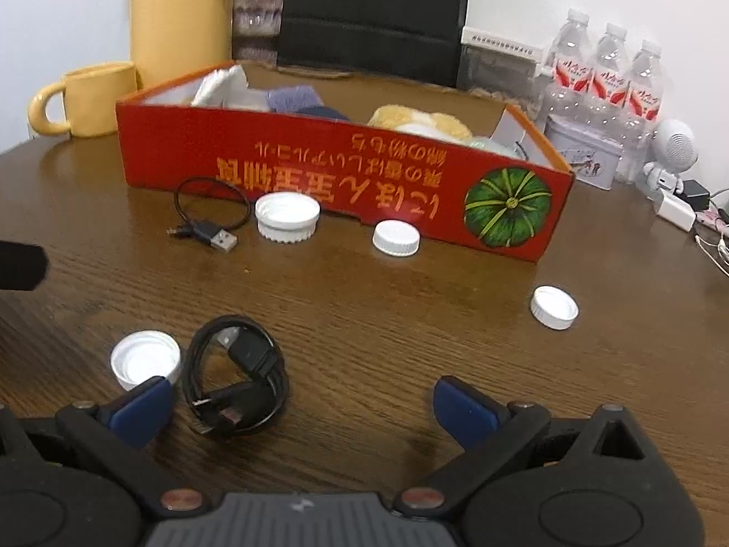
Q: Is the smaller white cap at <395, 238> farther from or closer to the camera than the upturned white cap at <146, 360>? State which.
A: Farther
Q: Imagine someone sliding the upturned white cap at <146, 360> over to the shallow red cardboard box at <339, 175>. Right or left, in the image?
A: Right
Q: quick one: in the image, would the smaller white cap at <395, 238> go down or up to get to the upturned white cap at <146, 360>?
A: Down
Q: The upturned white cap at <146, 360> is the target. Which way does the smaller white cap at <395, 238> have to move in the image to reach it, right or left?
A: Left
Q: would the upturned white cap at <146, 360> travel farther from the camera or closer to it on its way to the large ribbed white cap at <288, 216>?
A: Farther
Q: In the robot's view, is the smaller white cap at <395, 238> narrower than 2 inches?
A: Yes
